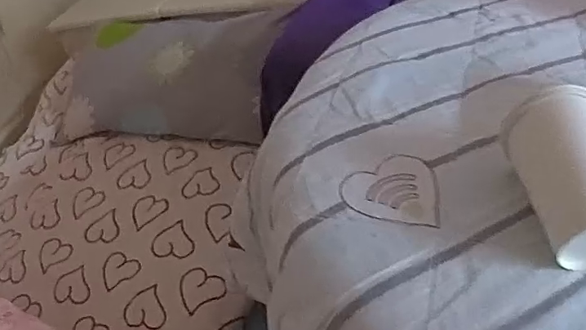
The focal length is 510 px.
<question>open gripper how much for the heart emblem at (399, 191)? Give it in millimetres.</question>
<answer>63</answer>
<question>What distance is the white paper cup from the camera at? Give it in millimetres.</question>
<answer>261</answer>
